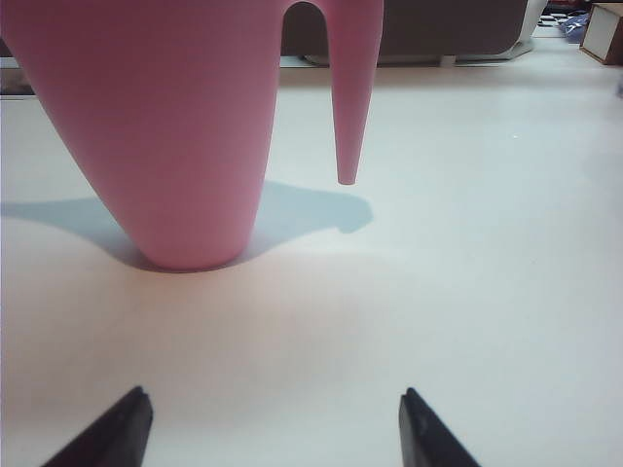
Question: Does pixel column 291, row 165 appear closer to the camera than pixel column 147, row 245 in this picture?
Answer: No.

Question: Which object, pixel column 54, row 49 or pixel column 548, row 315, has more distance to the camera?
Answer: Pixel column 548, row 315.

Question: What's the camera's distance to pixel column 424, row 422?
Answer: Approximately 8.6 centimetres.

